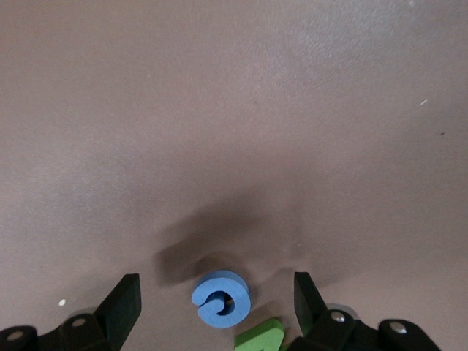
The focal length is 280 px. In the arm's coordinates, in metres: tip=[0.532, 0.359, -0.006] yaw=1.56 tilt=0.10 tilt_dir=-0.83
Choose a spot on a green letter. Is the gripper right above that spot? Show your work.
Green letter: at (262, 338)
Going straight down, the gripper lands at: (217, 279)
Error right in the image ≈ 0.027 m
Error up in the image ≈ -0.031 m
Image right, in the arm's axes = (cos(yaw), sin(yaw)) = (cos(1.56), sin(1.56)) = (0.011, 1.000)
Image up, in the arm's axes = (-sin(yaw), cos(yaw)) = (-1.000, 0.011)
Move = error right * image right + error up * image up = 0.027 * (0.011, 1.000) + (-0.031) * (-1.000, 0.011) = (0.031, 0.027) m
Goal = tip + move = (0.532, 0.359) + (0.031, 0.027) = (0.563, 0.386) m
Distance to move = sqrt(0.031^2 + 0.027^2) = 0.041 m
Lined up (within 0.02 m)? 0.041 >= 0.02, so no
